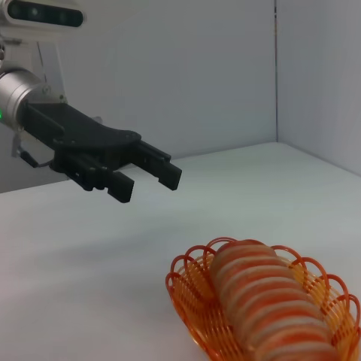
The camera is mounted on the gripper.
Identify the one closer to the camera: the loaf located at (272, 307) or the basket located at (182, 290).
the loaf
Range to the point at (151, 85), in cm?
~77.4 cm
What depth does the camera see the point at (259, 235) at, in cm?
~51.3 cm
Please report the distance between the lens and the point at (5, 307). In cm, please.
~43.6 cm
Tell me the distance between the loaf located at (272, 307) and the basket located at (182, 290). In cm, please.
~8.4 cm
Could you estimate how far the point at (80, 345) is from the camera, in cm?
~37.2 cm
